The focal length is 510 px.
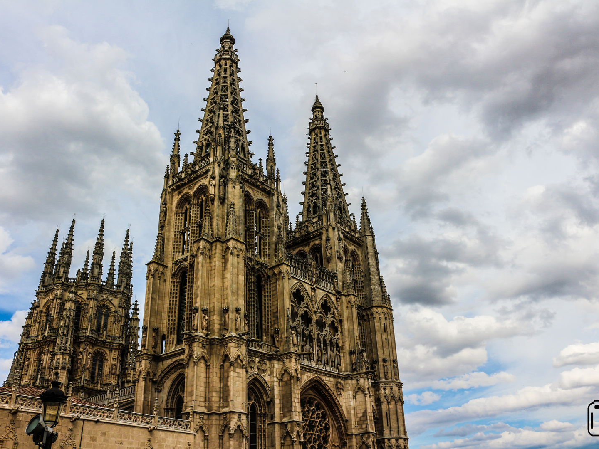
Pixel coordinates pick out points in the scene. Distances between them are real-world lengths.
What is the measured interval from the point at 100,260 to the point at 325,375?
120ft

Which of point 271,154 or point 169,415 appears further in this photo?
point 271,154

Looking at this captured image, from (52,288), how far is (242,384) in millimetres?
38918

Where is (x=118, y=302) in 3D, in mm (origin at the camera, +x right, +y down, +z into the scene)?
(-22121, 9477, 63095)

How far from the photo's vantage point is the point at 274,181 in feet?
141

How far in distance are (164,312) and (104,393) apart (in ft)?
70.6

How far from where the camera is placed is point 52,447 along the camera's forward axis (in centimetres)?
2131

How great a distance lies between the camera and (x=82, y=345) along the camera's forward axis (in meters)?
57.2

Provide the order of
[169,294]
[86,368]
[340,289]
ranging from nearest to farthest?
[169,294]
[340,289]
[86,368]

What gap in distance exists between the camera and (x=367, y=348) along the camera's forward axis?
4521cm

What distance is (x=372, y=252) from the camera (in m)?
49.4

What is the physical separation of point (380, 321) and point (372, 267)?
5.58m

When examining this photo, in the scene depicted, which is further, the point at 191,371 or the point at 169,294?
the point at 169,294

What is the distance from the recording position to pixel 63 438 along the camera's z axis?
21886mm

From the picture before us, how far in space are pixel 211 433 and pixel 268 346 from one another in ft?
24.8

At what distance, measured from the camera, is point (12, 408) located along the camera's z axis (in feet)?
66.5

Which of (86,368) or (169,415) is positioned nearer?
(169,415)

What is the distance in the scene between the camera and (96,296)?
60.3m

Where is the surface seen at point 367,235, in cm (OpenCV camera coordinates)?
(672, 105, 5054)

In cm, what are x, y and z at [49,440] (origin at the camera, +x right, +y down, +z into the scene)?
(-530, 458, 1098)

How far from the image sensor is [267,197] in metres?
41.8

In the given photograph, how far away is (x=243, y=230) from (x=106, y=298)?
1304 inches

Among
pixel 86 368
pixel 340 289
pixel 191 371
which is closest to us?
pixel 191 371
